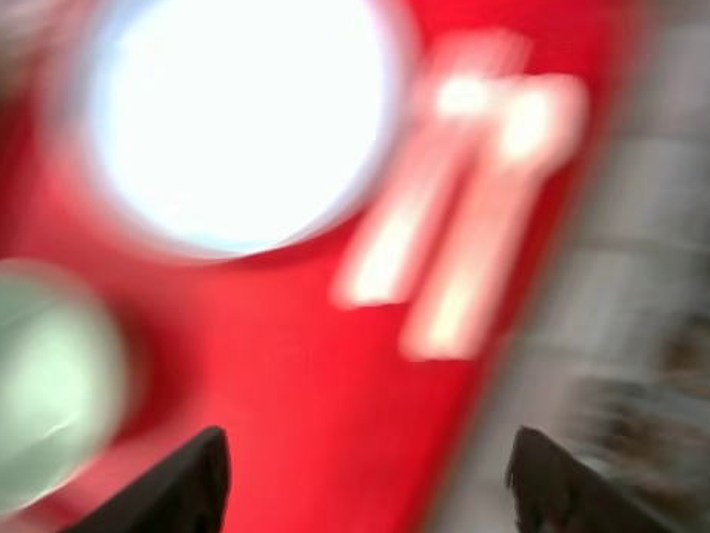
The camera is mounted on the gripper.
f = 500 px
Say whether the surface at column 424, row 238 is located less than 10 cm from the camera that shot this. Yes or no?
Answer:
no
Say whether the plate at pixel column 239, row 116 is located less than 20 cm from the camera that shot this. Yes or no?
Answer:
no
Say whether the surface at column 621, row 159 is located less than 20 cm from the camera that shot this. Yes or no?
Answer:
no
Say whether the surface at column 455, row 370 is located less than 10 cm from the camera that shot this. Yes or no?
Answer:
no
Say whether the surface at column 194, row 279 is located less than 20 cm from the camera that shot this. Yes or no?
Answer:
no
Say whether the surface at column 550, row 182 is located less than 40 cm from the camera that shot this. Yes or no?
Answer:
yes
